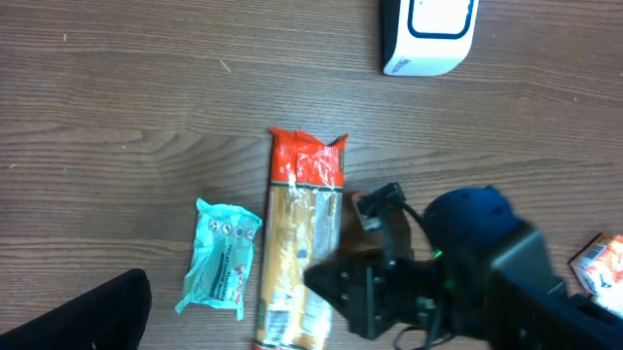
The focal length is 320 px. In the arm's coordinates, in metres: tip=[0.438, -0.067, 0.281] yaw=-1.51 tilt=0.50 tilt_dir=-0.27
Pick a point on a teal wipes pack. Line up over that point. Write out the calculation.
Teal wipes pack: pixel (228, 224)
Going straight down, the gripper lands at: (270, 209)
Error right in the image ≈ -0.047 m
Error up in the image ≈ -0.015 m
Image right, in the arm's axes = (cos(yaw), sin(yaw)) = (cos(-1.51), sin(-1.51)) = (0.061, -0.998)
Image up, in the arm's axes = (-sin(yaw), cos(yaw)) = (0.998, 0.061)
Move = error right × image right + error up × image up = -0.047 × (0.061, -0.998) + (-0.015) × (0.998, 0.061) = (-0.018, 0.046) m
Goal = tip + move = (0.438, -0.067) + (-0.018, 0.046) = (0.420, -0.021) m
Distance to move = √((-0.018)² + 0.046²) = 0.049 m
Lined up to begin with (within 0.02 m)? 0.049 ≥ 0.02, so no
